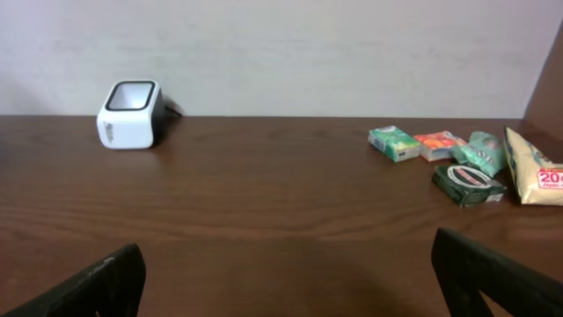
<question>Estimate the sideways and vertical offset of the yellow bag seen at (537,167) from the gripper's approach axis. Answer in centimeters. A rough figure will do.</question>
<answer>Move 34 cm right and 10 cm down.</answer>
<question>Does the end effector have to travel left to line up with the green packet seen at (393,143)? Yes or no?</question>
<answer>no</answer>
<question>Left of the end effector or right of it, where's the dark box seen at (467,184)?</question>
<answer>Right!</answer>
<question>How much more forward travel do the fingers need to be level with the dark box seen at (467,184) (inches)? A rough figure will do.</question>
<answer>Approximately 10 in.</answer>
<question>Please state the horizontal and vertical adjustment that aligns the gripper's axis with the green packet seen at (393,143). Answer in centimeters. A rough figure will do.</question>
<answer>Move 18 cm right and 10 cm down.</answer>
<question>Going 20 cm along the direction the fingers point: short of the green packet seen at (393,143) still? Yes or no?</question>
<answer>yes</answer>
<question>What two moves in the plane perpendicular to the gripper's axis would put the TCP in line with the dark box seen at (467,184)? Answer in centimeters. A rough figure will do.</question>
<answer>You'd move 25 cm right and 12 cm down.</answer>
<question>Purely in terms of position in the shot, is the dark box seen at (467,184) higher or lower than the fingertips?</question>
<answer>In the shot, the dark box seen at (467,184) appears higher than the fingertips.</answer>
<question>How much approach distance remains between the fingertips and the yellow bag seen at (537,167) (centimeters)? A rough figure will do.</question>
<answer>I'd say 26 cm.</answer>
